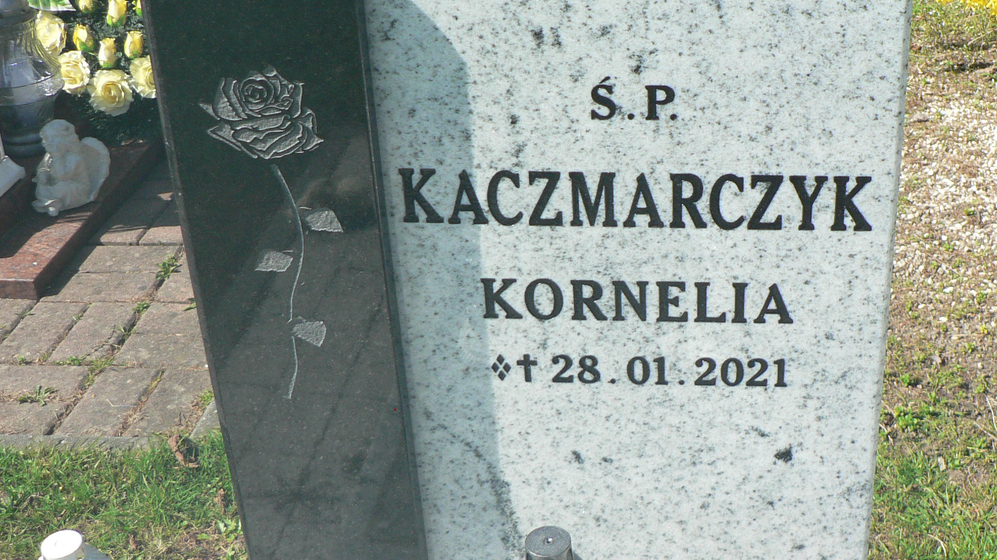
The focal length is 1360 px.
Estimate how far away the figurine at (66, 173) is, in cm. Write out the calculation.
Endpoints: (57, 119), (57, 215)
Actual size ≈ 19.0 cm
Apparent size = 215 - 119 = 96 px
Distance = focal length * actual size / apparent size = 1360 * 19.0 / 96 = 269.2 cm
